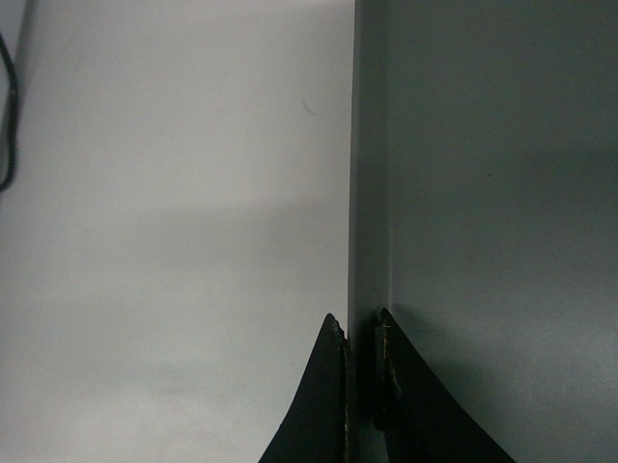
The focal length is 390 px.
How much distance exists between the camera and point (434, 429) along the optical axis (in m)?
0.065

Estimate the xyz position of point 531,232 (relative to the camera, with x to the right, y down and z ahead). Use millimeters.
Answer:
(59, -2, 107)

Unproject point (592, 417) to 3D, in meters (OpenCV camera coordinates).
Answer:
(0.067, 0.044, 0.095)

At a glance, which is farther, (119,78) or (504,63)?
(119,78)

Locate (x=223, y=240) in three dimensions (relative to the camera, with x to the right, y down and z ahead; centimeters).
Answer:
(-4.9, 0.1, 20.2)

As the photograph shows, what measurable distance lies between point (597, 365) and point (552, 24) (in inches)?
3.98

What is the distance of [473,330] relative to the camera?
0.343 ft

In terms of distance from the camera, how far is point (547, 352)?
100 mm

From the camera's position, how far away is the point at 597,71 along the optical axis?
0.115 metres

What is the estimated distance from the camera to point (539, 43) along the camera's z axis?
12.0 cm

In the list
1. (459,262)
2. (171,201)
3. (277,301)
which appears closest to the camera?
(459,262)

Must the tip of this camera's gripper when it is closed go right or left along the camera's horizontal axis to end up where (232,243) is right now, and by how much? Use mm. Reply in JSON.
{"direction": "left", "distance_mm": 53}

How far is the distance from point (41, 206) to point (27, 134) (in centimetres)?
5.6

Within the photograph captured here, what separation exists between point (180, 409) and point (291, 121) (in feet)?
0.514

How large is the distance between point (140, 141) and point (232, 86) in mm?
64

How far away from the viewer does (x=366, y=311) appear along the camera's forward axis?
100 mm

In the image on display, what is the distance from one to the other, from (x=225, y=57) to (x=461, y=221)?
186mm

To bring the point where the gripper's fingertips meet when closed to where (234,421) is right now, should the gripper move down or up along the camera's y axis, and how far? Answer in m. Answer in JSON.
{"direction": "down", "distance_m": 0.061}

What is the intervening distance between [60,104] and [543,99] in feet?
0.907

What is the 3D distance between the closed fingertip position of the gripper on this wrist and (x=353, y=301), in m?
0.008

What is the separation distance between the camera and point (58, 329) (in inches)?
8.37

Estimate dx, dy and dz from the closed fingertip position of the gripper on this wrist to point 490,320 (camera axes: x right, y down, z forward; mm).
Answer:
(37, -1, 4)

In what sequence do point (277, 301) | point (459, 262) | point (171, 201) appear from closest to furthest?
point (459, 262) < point (277, 301) < point (171, 201)

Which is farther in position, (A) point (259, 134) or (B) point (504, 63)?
(A) point (259, 134)

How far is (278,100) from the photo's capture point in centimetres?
21.5

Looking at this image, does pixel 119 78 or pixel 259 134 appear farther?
pixel 119 78

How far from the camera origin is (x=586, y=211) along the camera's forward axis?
0.105 m
